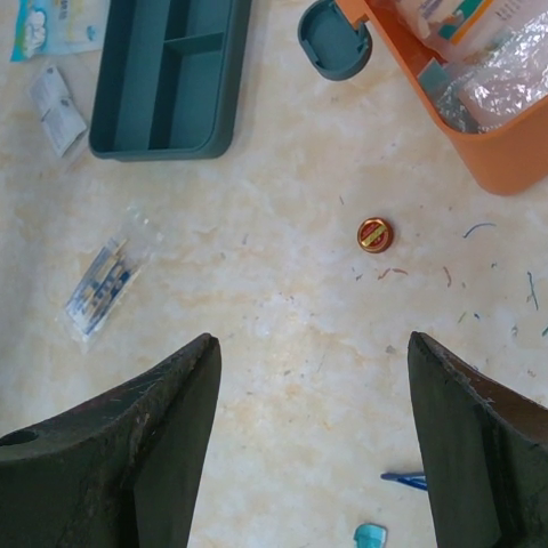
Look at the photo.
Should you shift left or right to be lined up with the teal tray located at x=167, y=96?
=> left
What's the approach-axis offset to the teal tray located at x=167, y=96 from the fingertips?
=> around 13.5 in
